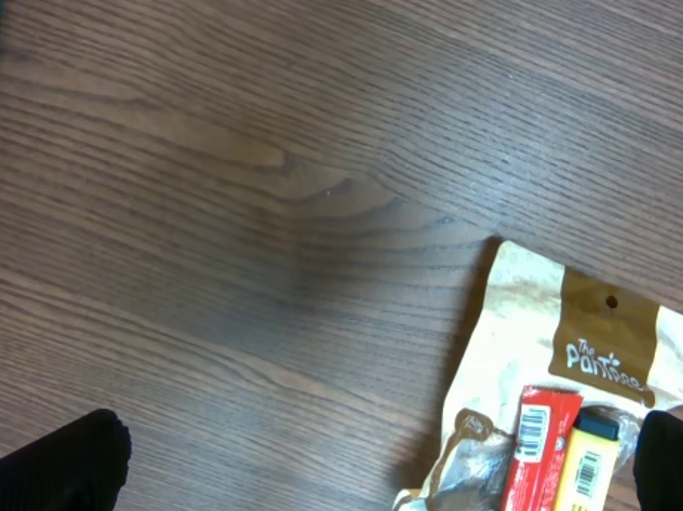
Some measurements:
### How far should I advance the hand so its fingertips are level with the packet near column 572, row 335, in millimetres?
approx. 150 millimetres

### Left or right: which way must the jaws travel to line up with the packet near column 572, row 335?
right

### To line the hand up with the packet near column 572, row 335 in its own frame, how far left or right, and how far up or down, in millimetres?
right: 110 millimetres / down: 77 millimetres

